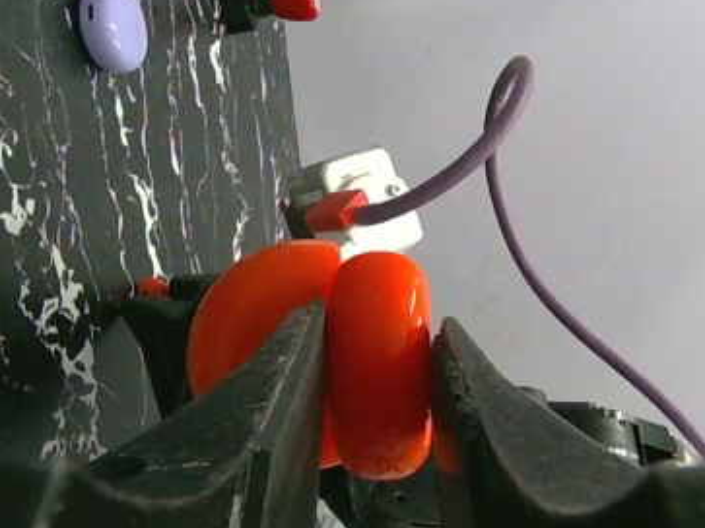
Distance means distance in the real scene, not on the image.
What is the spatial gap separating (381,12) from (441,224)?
24.7 cm

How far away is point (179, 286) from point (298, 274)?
281 mm

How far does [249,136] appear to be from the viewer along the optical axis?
0.67 m

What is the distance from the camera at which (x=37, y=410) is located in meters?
0.34

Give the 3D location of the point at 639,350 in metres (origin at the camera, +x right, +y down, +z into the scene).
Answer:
(0.325, 0.097, 0.851)

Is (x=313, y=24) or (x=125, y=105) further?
(x=313, y=24)

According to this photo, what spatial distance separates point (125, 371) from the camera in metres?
0.42

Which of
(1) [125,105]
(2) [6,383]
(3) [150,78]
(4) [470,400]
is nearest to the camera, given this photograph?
(4) [470,400]

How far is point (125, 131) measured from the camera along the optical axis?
0.44m

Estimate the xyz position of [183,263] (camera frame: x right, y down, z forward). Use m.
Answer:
(-0.110, -0.001, 0.505)

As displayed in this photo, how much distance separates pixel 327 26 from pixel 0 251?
1.974 feet

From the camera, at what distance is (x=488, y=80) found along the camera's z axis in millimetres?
833

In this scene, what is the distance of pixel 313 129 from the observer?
863 millimetres

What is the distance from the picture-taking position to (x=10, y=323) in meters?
0.32

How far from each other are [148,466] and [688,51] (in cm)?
84.6

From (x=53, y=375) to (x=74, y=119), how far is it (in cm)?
12.7

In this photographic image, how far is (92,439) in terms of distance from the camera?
0.38m

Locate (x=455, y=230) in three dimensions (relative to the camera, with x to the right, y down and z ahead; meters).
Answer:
(0.118, -0.039, 0.863)

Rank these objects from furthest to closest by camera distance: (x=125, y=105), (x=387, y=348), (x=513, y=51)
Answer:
(x=513, y=51) > (x=125, y=105) > (x=387, y=348)

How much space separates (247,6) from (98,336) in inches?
13.51

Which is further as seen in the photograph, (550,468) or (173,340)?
(173,340)

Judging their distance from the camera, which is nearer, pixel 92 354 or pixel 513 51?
pixel 92 354

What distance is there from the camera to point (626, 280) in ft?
2.75
